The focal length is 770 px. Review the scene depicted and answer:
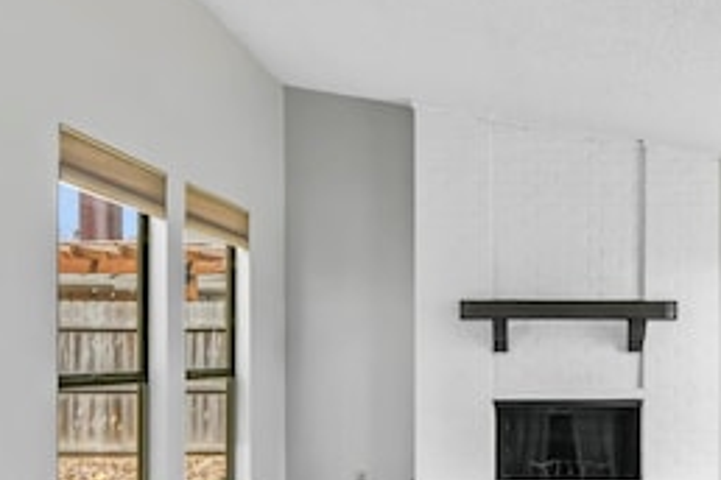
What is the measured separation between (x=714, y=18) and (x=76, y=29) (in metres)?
2.59

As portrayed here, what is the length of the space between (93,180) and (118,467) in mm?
1346

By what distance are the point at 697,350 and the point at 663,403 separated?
453mm

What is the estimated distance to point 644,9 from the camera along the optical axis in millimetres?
3409

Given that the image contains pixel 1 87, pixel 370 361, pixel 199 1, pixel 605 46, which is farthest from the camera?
pixel 370 361

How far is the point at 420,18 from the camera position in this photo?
4.21m

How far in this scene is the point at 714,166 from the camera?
5.27 m

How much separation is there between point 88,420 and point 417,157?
9.52ft

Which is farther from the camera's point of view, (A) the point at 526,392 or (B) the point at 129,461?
(A) the point at 526,392

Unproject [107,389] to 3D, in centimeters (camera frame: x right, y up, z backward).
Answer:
(-111, -71, -387)

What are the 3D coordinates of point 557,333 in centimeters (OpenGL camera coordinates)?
(139, -65, -534)

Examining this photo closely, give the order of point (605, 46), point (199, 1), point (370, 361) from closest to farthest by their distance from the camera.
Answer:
point (605, 46), point (199, 1), point (370, 361)

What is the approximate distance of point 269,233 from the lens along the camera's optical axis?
5.63 meters

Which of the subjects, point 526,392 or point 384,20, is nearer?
point 384,20

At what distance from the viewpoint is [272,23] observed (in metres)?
4.84

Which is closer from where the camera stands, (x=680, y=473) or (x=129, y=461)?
(x=129, y=461)

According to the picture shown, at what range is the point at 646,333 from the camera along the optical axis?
16.9 feet

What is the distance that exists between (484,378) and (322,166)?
1945mm

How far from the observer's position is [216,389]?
503cm

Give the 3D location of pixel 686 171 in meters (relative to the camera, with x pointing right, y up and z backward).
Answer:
(2.31, 0.52, -5.31)

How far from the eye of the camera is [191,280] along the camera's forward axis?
505 cm

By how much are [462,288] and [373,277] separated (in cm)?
69

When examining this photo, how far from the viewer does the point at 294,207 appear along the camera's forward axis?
600 centimetres
